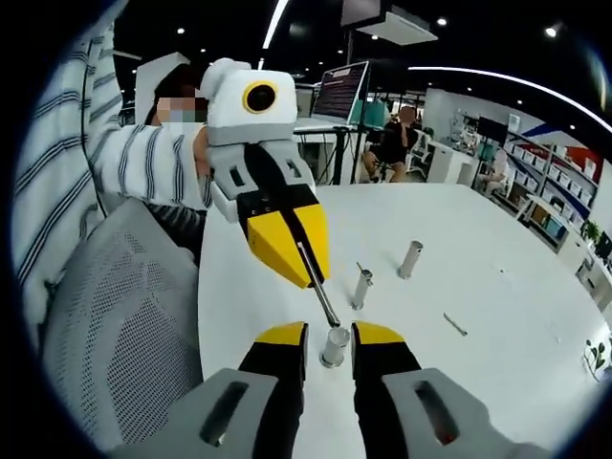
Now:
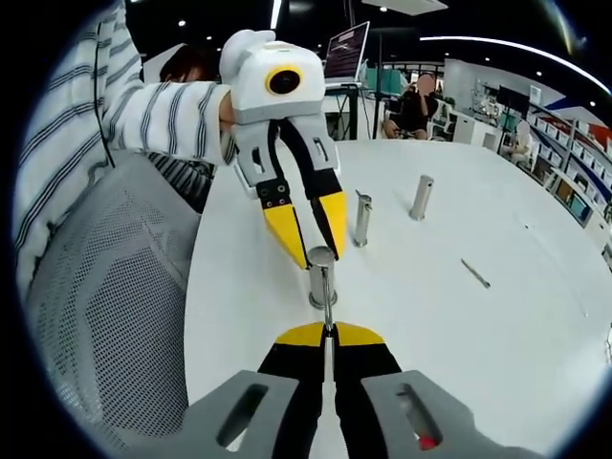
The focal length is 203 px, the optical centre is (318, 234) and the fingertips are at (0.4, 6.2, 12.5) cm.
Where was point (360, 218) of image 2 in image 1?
[361, 288]
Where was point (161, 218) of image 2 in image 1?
[161, 273]
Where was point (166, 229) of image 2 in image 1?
[167, 284]
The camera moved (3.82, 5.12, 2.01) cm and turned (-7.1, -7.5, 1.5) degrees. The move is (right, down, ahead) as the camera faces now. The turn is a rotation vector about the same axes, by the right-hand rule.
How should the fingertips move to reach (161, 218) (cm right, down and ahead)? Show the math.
In image 1: (161, 273)
Lens distortion: too large to triangulate
Estimated depth ≈ 22.3 cm
Right of the camera ≈ -22.4 cm
Down from the camera ≈ -2.2 cm
Offset = (right, down, depth) - fingertips = (-22.4, -2.2, 22.3) - (0.4, 6.2, 12.5) = (-22.8, -8.4, 9.8) cm
Would the fingertips close on that exact spot? no
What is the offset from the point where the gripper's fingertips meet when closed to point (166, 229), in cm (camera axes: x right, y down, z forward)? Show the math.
In image 1: (167, 284)
Lens distortion: large, but it has little effect on this depth
Without the rotation = (167, 284) rotated by (7.1, 7.5, -1.5) degrees = (208, 258)
Shift in x = 208 - 166 = 42 px
Pixels from centre = 208 - 318 = -110 px
Depth = (focal length * move right - pixels from centre * move ahead) / shift = (203 * 3.82 - (-110) * 2.01) / 42 = (775.46 - (-221.1)) / 42 = 996.56 / 42 = 23.7 cm
Right of the camera ≈ -22.3 cm
Down from the camera ≈ -0.8 cm
Offset = (right, down, depth) - fingertips = (-22.3, -0.8, 23.7) - (0.4, 6.2, 12.5) = (-22.7, -7.0, 11.2) cm
Would the fingertips close on that exact spot? no
